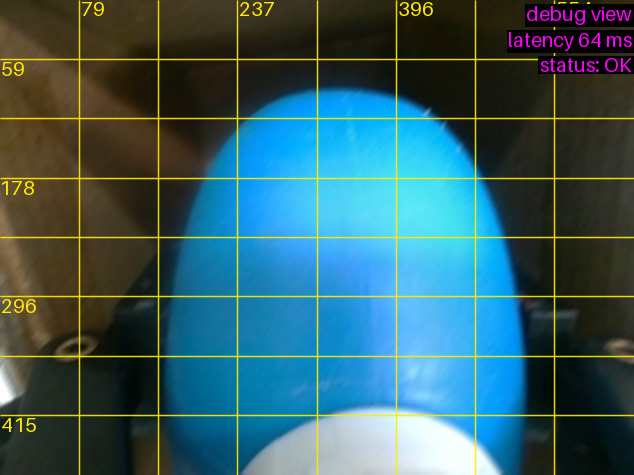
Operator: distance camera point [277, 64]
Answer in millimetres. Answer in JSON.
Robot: {"value_mm": 208}
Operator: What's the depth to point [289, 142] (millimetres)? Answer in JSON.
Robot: {"value_mm": 72}
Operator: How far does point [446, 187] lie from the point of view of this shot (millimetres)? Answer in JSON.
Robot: {"value_mm": 74}
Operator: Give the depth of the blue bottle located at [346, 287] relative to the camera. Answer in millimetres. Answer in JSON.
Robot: {"value_mm": 64}
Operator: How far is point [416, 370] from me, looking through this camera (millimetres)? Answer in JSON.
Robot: {"value_mm": 63}
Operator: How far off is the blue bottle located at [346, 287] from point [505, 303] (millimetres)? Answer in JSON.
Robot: {"value_mm": 28}
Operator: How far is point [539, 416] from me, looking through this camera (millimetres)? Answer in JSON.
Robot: {"value_mm": 81}
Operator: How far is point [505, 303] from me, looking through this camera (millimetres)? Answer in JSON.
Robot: {"value_mm": 73}
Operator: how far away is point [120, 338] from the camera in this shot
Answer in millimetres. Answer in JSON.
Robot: {"value_mm": 71}
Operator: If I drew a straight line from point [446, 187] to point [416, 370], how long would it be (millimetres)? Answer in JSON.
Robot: {"value_mm": 30}
